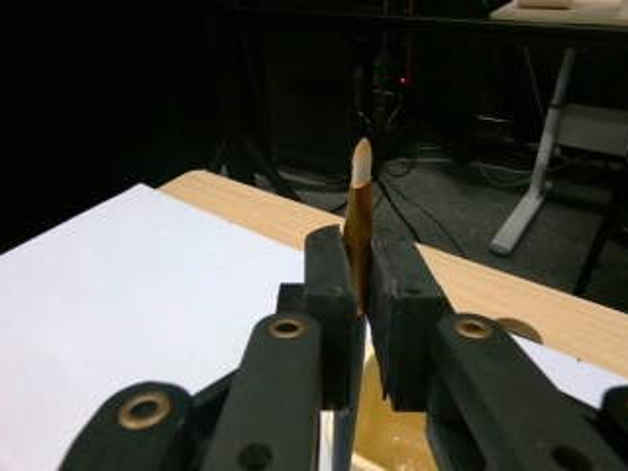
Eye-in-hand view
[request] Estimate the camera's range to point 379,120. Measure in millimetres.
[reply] Around 1975 mm.
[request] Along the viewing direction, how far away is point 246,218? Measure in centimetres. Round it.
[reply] Around 59 cm.
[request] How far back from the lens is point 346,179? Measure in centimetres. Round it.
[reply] About 181 cm.
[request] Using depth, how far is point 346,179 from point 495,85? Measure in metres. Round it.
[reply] Straight line: 0.80 m.
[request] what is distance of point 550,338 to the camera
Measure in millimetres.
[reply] 385 mm from the camera.
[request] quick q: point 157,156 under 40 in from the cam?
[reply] Nope.
